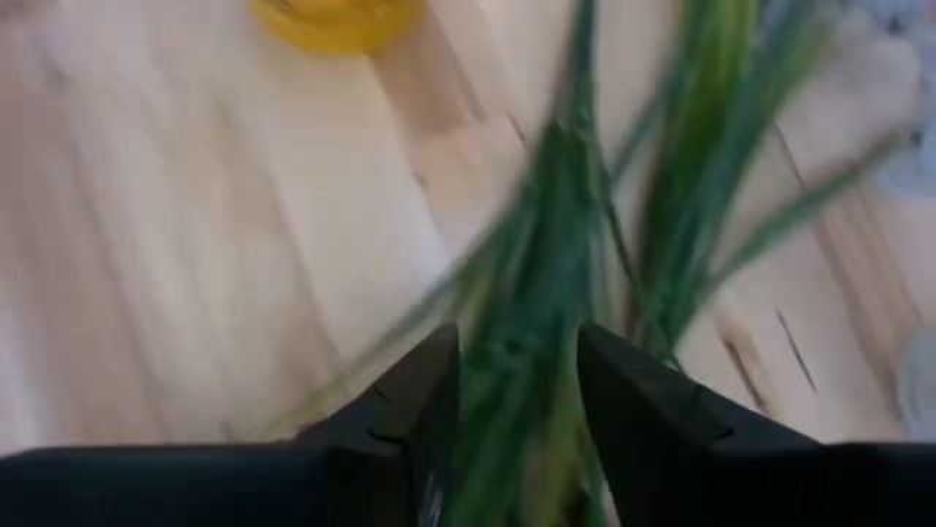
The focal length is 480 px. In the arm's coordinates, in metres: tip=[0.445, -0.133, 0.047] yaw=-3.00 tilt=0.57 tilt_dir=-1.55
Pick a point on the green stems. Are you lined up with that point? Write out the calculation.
Green stems: at (543, 337)
Going straight down, the gripper lands at: (496, 352)
Gap right in the picture ≈ 0.016 m
Gap up in the picture ≈ 0.005 m
Picture right, in the arm's axes = (cos(yaw), sin(yaw)) = (cos(-3.00), sin(-3.00)) = (-0.990, -0.141)
Picture up, in the arm's axes = (-sin(yaw), cos(yaw)) = (0.141, -0.990)
Move = gap right * picture right + gap up * picture up = 0.016 * (-0.990, -0.141) + 0.005 * (0.141, -0.990) = (-0.015, -0.007) m
Goal = tip + move = (0.445, -0.133) + (-0.015, -0.007) = (0.430, -0.140) m
Distance to move = sqrt((-0.015)^2 + (-0.007)^2) = 0.017 m
Lined up (within 0.02 m)? 0.017 < 0.02, so yes
